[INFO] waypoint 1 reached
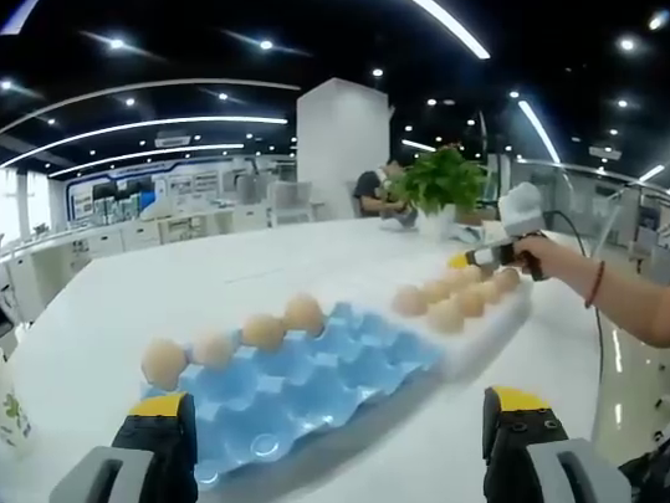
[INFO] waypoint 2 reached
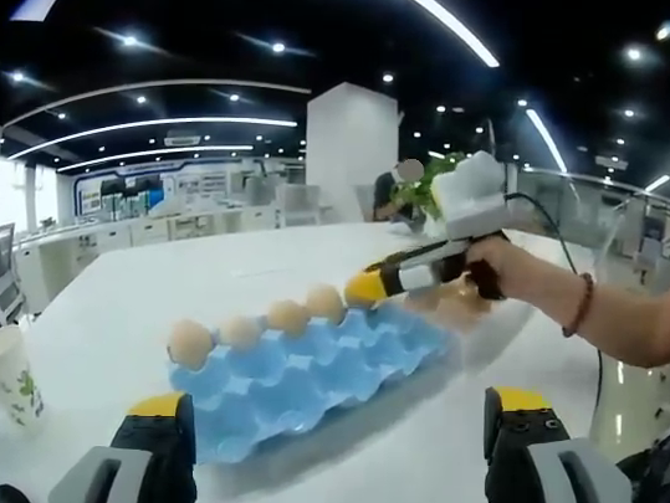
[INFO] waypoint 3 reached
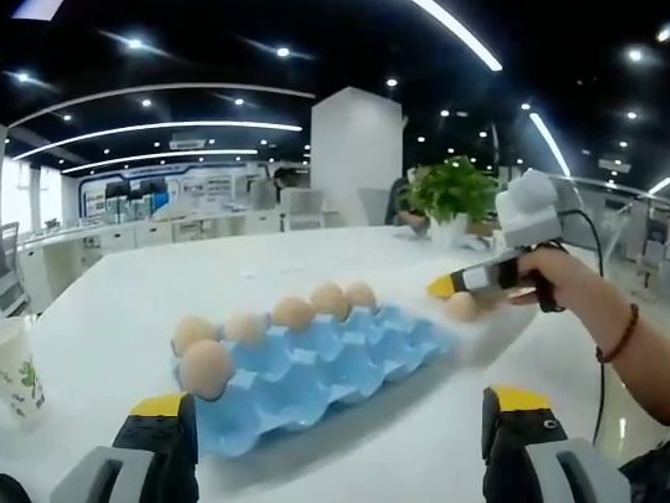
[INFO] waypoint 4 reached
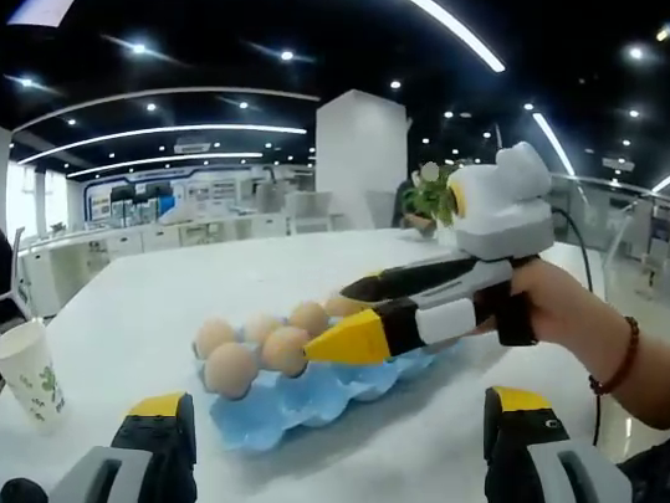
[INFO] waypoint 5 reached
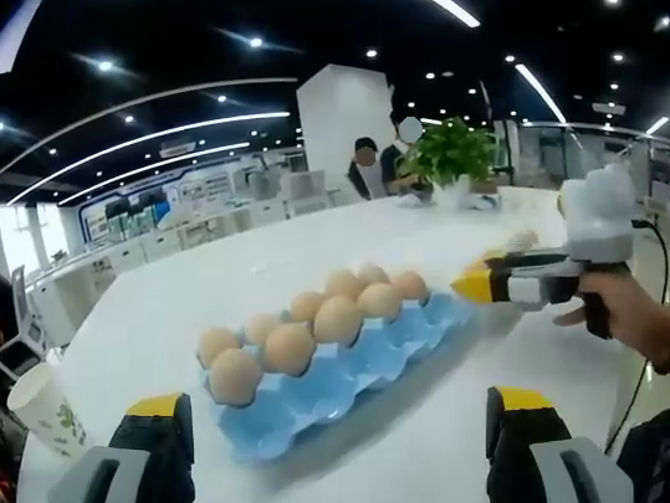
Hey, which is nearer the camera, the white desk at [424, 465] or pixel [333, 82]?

the white desk at [424, 465]

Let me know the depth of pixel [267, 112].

475.9 cm

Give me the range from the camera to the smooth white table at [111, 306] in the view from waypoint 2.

32.6 cm

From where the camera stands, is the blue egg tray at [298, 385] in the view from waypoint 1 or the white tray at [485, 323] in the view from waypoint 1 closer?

the blue egg tray

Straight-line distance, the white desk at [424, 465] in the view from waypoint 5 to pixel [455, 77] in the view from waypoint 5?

530.2 cm

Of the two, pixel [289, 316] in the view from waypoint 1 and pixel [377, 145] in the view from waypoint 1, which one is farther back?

pixel [377, 145] in the view from waypoint 1

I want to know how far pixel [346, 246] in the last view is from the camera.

60.8 cm

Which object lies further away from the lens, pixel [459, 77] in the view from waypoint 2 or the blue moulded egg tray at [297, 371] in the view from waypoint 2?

pixel [459, 77] in the view from waypoint 2

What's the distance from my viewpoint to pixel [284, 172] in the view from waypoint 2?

613.9 cm

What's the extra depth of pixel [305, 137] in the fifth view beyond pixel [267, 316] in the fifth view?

389.9 cm

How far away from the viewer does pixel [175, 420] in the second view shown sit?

7.1 cm

